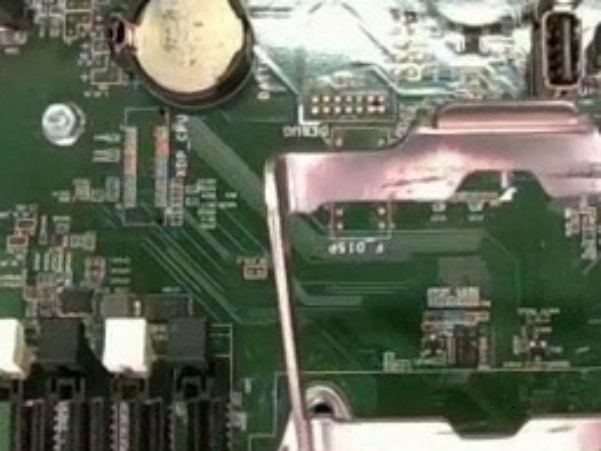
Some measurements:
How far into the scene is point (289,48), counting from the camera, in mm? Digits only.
172
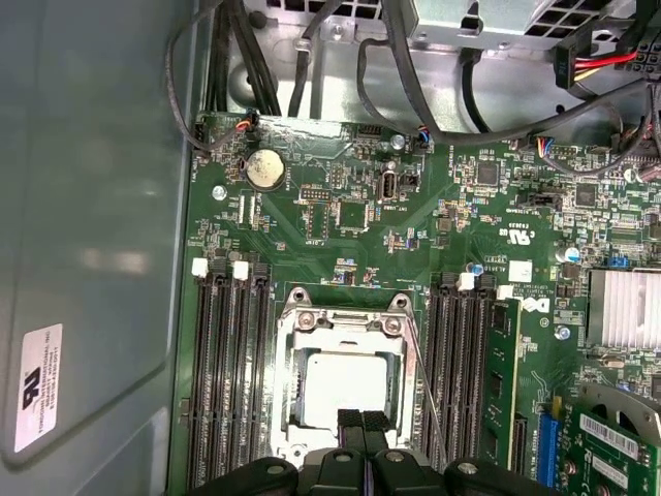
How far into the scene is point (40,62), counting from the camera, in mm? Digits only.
100
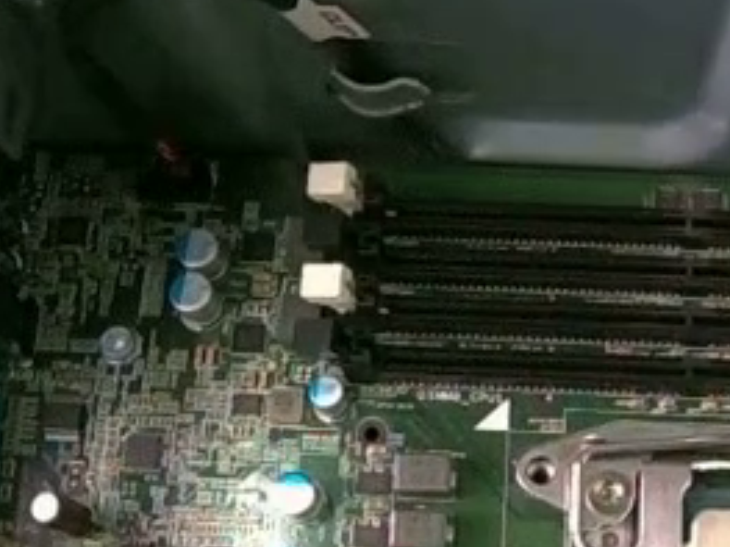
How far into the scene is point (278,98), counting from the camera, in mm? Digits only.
215
